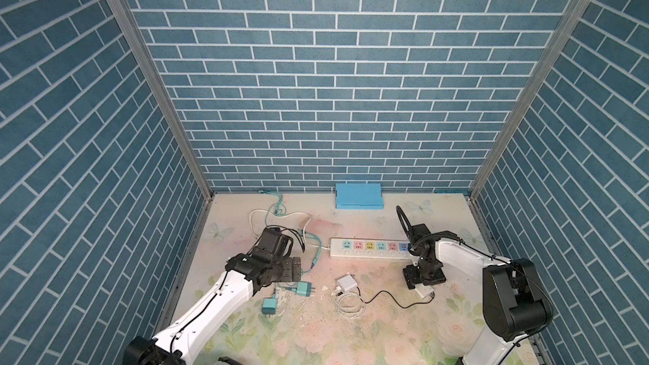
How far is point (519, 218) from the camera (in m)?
0.990
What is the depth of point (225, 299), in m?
0.505
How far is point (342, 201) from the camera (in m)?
1.222
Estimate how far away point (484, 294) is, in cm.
52.1
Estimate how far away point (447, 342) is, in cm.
84.2
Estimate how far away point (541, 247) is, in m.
0.874
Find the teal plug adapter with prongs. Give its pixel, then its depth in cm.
(304, 288), 92.3 cm
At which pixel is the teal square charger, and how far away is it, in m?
(269, 305), 0.886 m
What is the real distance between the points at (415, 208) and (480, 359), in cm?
68.6
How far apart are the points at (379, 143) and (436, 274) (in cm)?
53.7
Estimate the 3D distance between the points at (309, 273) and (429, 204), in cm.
61.1
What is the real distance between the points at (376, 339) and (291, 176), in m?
0.730
